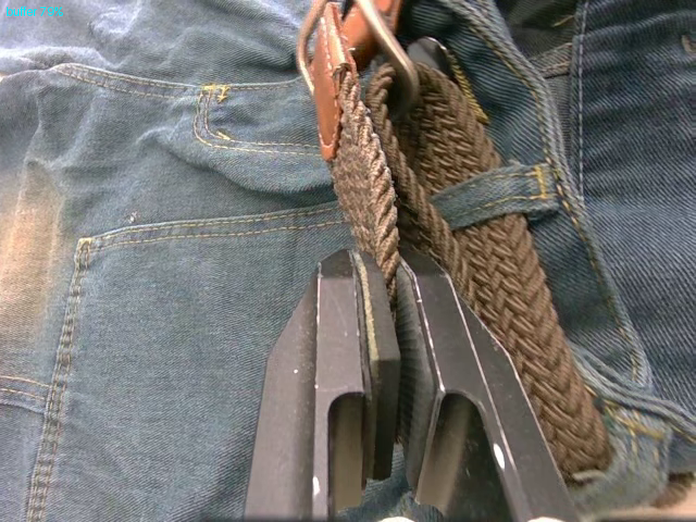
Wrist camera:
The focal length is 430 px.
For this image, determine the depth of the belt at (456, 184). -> about 4 inches
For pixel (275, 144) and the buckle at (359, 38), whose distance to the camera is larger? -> pixel (275, 144)
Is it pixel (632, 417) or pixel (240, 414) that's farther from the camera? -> pixel (240, 414)
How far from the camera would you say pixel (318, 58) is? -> about 4 inches
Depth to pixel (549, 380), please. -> about 3 inches
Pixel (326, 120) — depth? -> about 4 inches
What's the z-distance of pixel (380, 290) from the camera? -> about 3 inches
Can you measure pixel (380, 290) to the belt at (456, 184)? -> about 2 inches
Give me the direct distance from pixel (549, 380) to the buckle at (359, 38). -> about 3 inches
